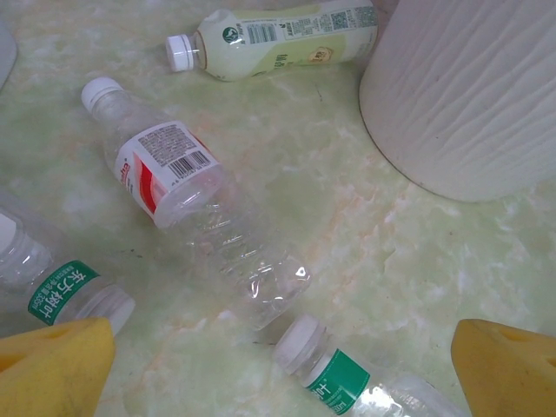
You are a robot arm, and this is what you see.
1. How far must I translate sideways so my jaws align with the red-labelled bottle @ (187, 204)?
A: left: 6.5 cm
B: right: 6.5 cm
A
2. In the picture from the camera on the wrist, what's the up/down difference between the white-capped green-labelled bottle @ (343, 378) and the gripper's direction line?
A: up: 12.8 cm
B: down: 12.8 cm
B
3. The bin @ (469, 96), left or right of the fingertips, and how much?
A: left: 12.6 cm
B: right: 12.6 cm
B
4. Specify the displacement of the fingertips to the pale-labelled bottle @ (278, 39), resolved along the gripper's left-right, up-down and forward-back axes.
A: left: 0.6 cm, down: 5.5 cm and forward: 28.6 cm
B: left: 0.6 cm, up: 5.5 cm and forward: 28.6 cm
B
5. Horizontal alignment with the white-capped green-labelled bottle @ (343, 378) requires moving which way, left or right?
A: right
B: left
A
6. Looking at the image, how far left or right of the fingertips is the half-hidden green-labelled bottle @ (52, 291)?
A: left: 13.7 cm
B: right: 13.7 cm
A
